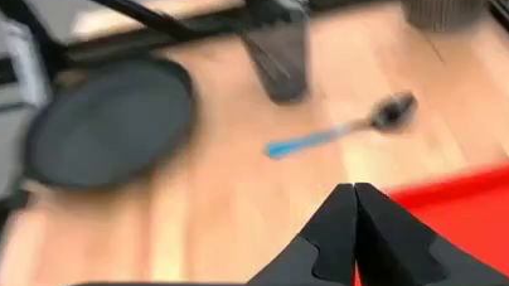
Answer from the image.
The spoon at [392, 112] lies roughly 41.8 cm from the fingertips.
